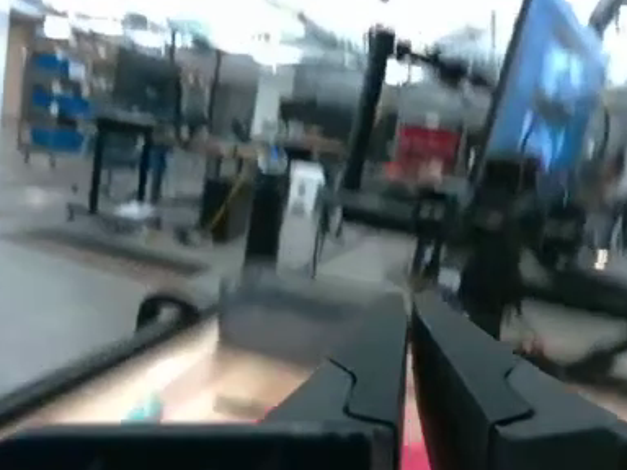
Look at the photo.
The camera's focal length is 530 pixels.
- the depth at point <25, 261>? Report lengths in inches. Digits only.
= 139.8
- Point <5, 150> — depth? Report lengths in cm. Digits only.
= 539.2
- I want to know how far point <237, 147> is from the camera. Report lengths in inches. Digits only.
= 196.1
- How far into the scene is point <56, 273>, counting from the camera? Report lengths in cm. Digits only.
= 343.1
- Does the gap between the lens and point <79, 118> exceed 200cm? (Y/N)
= Y
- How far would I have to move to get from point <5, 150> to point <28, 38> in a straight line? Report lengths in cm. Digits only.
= 110.5
